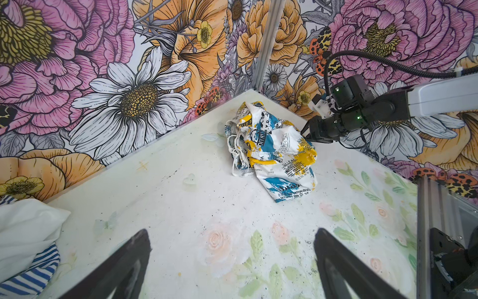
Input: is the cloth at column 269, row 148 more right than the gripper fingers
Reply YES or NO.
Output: YES.
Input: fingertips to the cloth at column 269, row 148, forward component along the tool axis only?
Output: About 0.340 metres.
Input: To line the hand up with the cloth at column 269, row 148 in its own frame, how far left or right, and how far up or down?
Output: 0.103 metres to the right, 0.127 metres down.
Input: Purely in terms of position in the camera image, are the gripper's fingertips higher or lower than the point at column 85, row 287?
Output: Higher.
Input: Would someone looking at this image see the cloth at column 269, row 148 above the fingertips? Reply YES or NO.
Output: YES.
